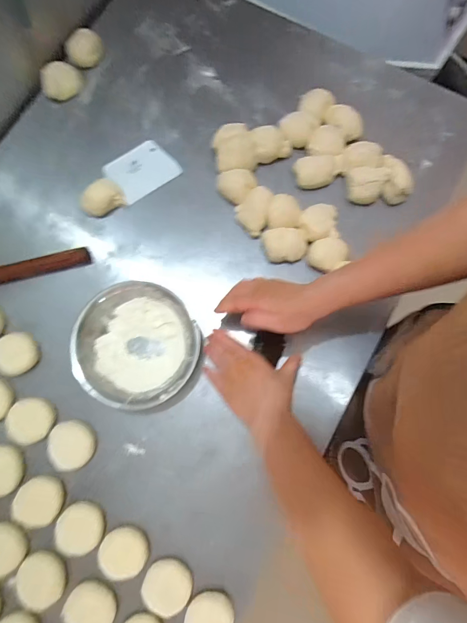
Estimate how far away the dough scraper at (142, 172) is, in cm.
62.4
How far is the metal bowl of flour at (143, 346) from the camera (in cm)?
54.0
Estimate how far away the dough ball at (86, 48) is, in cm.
64.4
